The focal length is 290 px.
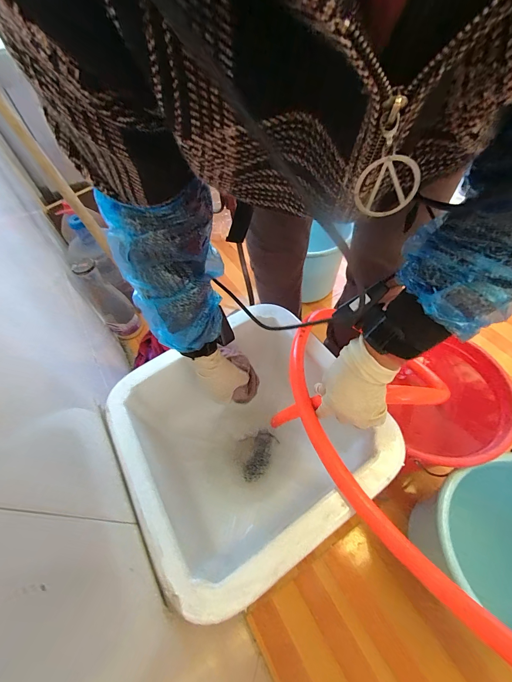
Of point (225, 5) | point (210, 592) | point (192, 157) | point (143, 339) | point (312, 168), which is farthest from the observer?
point (143, 339)

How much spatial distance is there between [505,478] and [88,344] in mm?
1131

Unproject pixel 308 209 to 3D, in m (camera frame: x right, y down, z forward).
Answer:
(0.045, -0.114, 0.254)

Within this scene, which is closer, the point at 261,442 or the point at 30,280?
the point at 261,442

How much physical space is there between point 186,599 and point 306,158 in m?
0.469

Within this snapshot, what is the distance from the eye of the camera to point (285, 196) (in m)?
0.253

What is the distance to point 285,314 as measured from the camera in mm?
571

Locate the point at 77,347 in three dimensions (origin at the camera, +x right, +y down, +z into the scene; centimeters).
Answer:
(-50.1, 1.8, 82.2)

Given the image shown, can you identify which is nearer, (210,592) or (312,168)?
(312,168)

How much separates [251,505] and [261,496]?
0.026 m

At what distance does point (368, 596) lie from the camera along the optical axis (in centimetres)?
63.0

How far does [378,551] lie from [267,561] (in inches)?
18.61

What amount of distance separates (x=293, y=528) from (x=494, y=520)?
56.5cm

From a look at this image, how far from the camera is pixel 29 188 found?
0.945m

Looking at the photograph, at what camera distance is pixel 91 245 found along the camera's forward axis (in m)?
0.978

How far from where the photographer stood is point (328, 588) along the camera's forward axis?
64.0 centimetres

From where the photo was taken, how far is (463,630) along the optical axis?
599 millimetres

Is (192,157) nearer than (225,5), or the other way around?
(225,5)

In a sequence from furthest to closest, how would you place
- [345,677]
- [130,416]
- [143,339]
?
[143,339]
[345,677]
[130,416]

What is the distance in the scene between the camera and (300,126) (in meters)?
0.196

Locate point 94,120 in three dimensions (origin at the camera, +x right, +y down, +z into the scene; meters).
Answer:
(-0.103, -0.141, 0.186)

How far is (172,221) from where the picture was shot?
30.0 centimetres

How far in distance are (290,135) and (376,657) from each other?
89.0 centimetres
